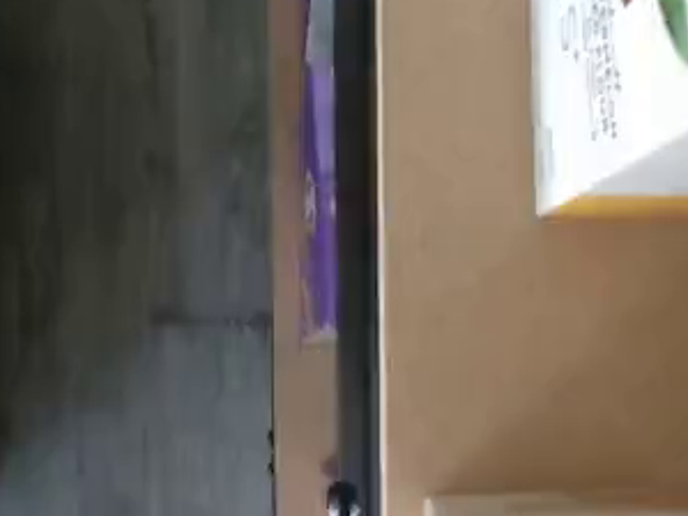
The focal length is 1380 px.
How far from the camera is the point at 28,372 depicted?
0.96 meters

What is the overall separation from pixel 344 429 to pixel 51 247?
2.281ft

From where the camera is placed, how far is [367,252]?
0.27m

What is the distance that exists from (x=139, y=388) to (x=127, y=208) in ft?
0.41

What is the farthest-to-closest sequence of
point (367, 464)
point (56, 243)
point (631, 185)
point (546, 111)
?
1. point (56, 243)
2. point (367, 464)
3. point (546, 111)
4. point (631, 185)

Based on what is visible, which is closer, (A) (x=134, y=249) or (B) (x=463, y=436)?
(B) (x=463, y=436)

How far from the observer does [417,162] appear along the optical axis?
25.9 cm

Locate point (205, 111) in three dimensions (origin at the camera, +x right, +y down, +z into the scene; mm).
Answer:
(-98, -103, 989)

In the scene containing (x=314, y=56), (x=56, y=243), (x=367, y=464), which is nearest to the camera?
(x=367, y=464)

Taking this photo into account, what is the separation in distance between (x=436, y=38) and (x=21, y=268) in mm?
744

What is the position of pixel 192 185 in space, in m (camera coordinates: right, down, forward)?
(-0.107, -0.051, 0.982)

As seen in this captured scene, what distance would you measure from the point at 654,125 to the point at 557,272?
7.6 centimetres

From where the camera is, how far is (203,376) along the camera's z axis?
0.97 metres

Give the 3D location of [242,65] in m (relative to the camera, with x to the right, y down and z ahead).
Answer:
(-0.072, -0.136, 0.995)

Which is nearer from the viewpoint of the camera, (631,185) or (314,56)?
(631,185)

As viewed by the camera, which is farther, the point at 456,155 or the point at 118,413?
the point at 118,413

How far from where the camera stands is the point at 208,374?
968 mm

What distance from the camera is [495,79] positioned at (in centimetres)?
26.2

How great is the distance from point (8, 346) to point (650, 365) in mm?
758

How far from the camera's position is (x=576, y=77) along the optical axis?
0.738 ft

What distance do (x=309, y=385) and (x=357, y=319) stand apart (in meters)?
0.62

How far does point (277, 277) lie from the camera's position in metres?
0.92

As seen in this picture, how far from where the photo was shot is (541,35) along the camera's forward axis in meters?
0.25
